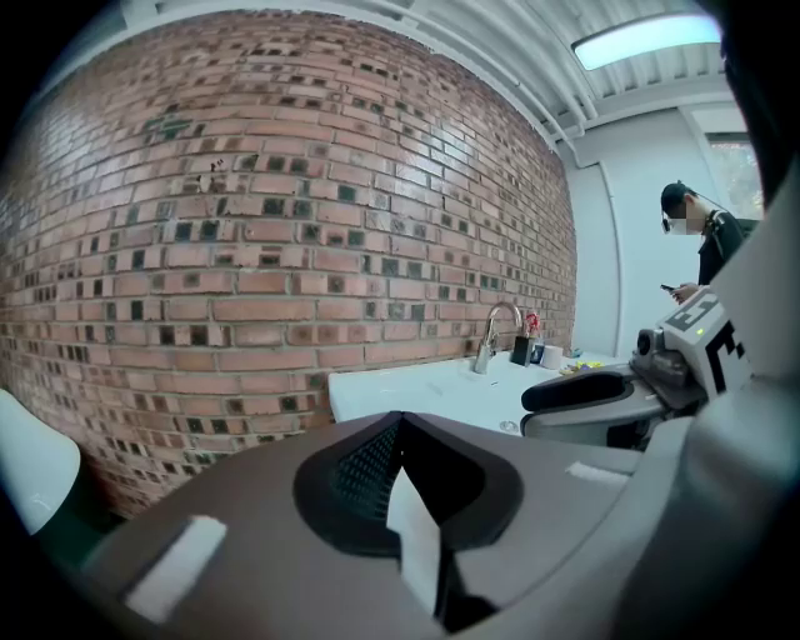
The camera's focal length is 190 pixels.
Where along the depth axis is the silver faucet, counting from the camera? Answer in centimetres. Looks like 61.6 cm.
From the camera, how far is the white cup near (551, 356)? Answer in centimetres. Roughly 69.4 cm from the viewpoint.
